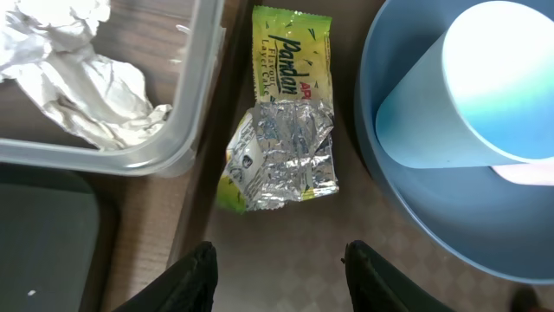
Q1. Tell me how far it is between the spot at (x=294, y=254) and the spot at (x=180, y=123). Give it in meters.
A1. 0.122 m

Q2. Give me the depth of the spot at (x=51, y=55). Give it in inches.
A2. 5.1 in

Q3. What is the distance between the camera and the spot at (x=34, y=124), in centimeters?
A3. 16.6 cm

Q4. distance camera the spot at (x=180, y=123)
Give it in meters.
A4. 0.086 m

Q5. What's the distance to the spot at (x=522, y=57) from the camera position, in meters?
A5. 0.140 m

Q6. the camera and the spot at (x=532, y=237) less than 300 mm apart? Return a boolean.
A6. True

